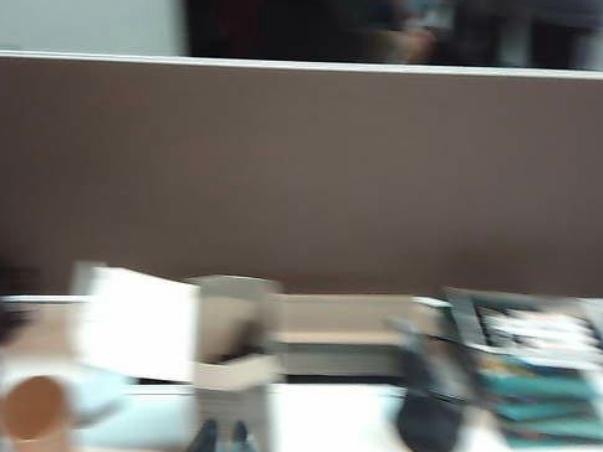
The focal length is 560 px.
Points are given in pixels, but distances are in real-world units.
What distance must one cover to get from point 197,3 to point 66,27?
38.3 centimetres

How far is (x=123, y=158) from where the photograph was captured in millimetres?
625

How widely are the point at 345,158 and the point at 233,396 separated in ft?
0.99

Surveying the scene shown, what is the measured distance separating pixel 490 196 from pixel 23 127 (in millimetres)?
542

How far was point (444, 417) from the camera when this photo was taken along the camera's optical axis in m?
0.59

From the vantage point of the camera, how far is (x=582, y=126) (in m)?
0.65

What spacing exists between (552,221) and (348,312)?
28.2cm

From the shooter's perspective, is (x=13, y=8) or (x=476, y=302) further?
(x=13, y=8)

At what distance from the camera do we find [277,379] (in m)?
0.69

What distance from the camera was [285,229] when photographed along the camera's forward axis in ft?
2.30

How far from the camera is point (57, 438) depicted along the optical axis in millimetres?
509

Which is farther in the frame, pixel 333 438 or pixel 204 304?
pixel 333 438

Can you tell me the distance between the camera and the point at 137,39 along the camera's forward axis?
1.65m

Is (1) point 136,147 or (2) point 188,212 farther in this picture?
(2) point 188,212

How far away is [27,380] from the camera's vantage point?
1.768 ft

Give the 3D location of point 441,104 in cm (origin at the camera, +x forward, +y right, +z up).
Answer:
(62.2, 15.3, 13.3)

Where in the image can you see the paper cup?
(40, 426)

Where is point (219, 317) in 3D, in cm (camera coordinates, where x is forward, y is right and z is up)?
(53.9, -7.9, -8.8)
